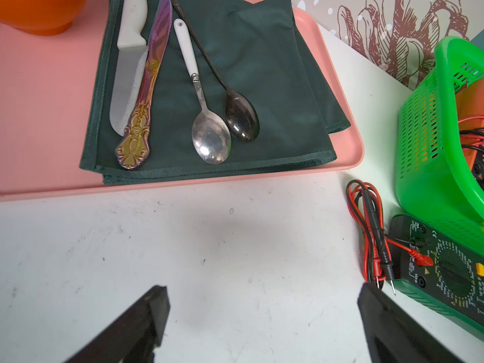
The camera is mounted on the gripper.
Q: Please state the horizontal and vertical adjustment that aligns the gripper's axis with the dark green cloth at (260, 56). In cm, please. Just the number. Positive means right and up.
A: -0.4, +10.0
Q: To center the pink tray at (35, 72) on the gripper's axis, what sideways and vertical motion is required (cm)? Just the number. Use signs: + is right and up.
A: -20.6, +8.4
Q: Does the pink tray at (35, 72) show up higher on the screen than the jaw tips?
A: yes
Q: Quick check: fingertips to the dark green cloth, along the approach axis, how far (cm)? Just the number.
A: 24.3
